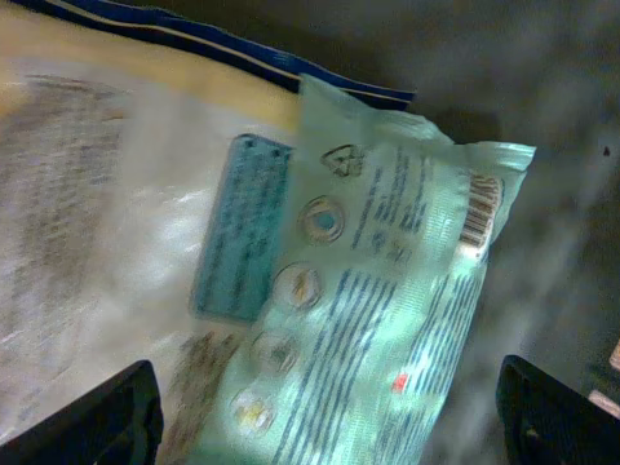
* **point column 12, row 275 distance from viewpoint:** 12.5 cm
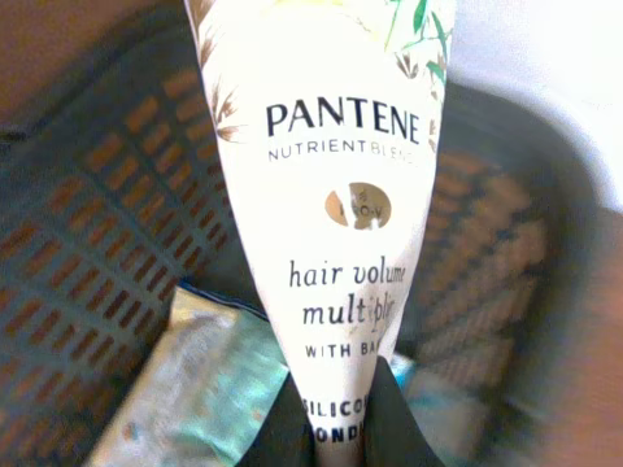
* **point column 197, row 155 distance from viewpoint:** 33.8 cm
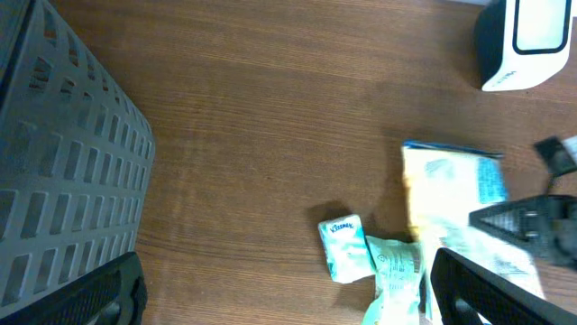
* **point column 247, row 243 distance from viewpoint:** 38.2 cm
